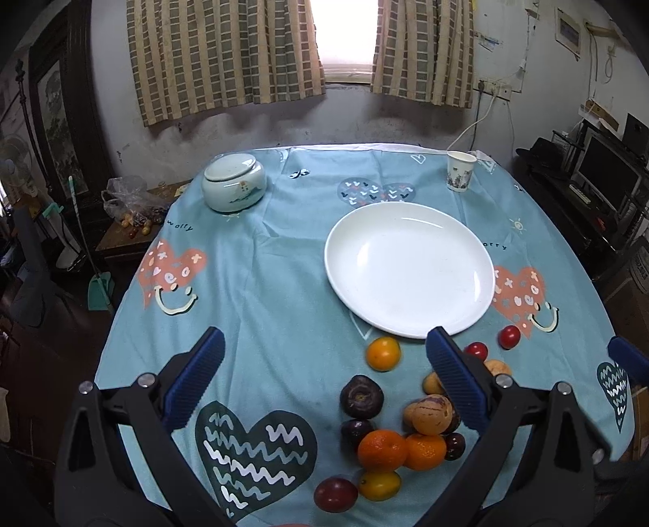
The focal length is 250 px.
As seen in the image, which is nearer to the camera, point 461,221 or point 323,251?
point 323,251

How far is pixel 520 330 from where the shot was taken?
27.2 centimetres

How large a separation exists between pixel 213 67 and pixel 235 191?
32.98 inches

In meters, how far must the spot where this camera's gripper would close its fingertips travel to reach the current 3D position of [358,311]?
0.154

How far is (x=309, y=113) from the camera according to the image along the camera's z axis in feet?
3.265

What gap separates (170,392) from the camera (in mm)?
60

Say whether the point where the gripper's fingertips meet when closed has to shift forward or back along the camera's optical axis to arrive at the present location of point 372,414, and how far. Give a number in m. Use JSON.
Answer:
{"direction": "forward", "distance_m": 0.082}

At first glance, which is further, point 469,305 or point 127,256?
point 127,256

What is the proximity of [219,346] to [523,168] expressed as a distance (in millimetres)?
1561

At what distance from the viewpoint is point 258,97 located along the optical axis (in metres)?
0.782

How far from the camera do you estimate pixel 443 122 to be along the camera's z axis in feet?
3.236

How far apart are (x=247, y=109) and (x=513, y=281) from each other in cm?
116.6

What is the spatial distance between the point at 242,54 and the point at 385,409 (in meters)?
1.137

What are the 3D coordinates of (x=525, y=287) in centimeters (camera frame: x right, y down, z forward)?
(34.0, 5.1, 31.7)

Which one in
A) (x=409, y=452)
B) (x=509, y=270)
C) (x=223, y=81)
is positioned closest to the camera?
(x=409, y=452)

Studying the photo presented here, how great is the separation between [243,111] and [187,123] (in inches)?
11.85

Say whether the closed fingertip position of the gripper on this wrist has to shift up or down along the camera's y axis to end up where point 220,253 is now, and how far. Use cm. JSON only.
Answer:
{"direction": "up", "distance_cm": 4.1}

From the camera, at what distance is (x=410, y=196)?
1.606ft

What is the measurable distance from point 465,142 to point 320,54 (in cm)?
83.0

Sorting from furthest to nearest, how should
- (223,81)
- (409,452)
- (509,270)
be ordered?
(223,81) → (509,270) → (409,452)

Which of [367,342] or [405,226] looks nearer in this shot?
[367,342]

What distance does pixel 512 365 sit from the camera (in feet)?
0.786

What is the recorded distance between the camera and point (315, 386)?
247 mm

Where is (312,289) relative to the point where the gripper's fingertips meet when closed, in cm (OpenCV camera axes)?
(-1.6, 1.0, 20.8)

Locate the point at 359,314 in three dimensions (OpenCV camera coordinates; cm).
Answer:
(3.9, 6.5, 27.5)

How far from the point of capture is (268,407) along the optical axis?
0.227 metres

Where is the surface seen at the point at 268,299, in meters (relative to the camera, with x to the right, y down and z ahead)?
(-0.076, 0.058, 0.328)
